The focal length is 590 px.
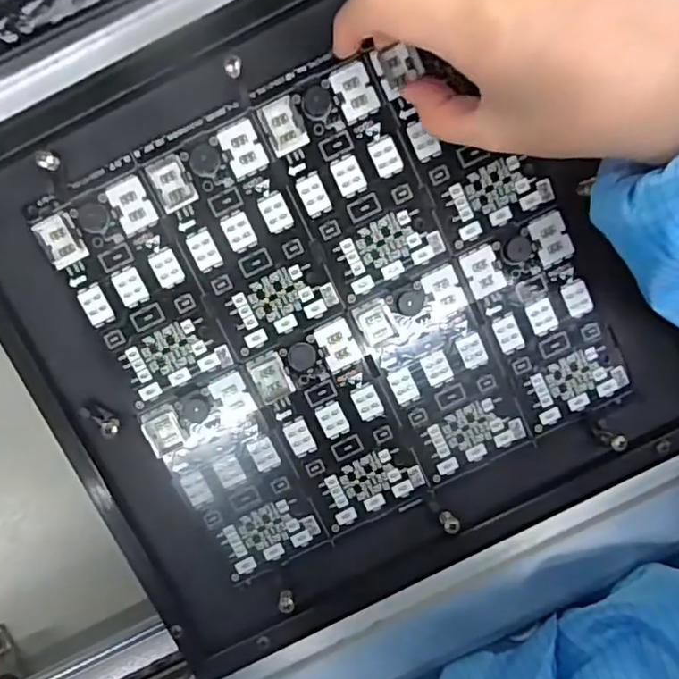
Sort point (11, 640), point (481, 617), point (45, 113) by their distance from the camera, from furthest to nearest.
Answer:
1. point (11, 640)
2. point (481, 617)
3. point (45, 113)

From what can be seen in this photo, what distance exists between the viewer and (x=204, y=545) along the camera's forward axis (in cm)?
28.4

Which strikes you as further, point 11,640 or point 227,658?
point 11,640

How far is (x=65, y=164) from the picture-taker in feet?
0.877

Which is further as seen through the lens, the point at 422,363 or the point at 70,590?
the point at 70,590

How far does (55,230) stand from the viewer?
0.271 meters

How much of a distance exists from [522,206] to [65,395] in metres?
0.234

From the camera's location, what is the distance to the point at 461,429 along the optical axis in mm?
294

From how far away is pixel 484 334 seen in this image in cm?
29.2

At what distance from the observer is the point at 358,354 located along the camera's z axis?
0.939 ft

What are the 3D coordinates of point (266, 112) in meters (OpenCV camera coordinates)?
(-0.034, -0.101, 0.277)

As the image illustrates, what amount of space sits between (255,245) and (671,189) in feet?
0.541

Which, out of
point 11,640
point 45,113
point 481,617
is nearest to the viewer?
point 45,113

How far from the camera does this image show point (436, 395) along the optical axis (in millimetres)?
291

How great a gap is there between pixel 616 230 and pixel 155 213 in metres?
0.194

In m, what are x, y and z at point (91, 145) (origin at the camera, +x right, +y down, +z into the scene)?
(-0.112, -0.086, 0.270)

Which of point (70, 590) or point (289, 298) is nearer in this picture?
point (289, 298)

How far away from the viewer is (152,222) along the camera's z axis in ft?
0.898

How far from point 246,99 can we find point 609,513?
265 mm

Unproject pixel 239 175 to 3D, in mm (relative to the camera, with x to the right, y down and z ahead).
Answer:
(-46, -73, 276)

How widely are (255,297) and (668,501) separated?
232 mm

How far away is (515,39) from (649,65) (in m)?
0.046

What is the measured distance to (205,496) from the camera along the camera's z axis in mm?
282
